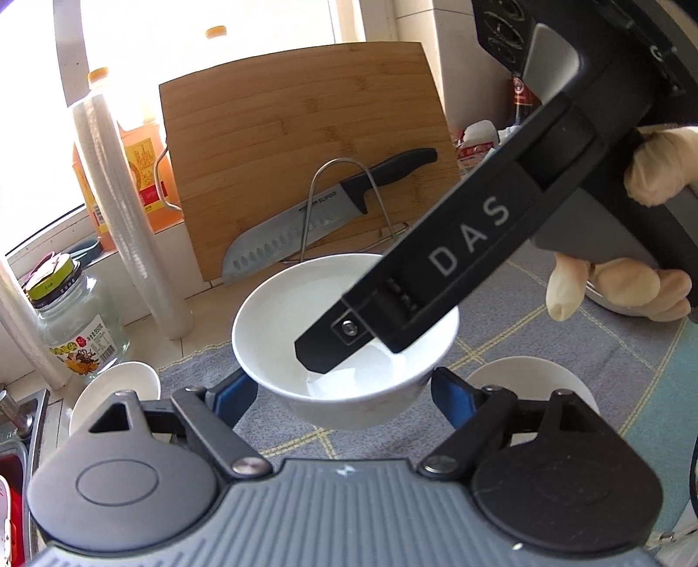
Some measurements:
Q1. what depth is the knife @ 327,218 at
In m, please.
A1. 0.365 metres

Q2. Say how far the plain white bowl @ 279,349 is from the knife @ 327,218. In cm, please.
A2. 22.6 centimetres

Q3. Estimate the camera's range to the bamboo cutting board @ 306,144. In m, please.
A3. 0.346 metres

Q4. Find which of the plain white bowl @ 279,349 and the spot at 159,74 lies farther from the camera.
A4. the spot at 159,74

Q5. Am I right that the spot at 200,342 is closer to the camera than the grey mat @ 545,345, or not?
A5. no

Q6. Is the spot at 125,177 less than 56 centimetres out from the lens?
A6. yes

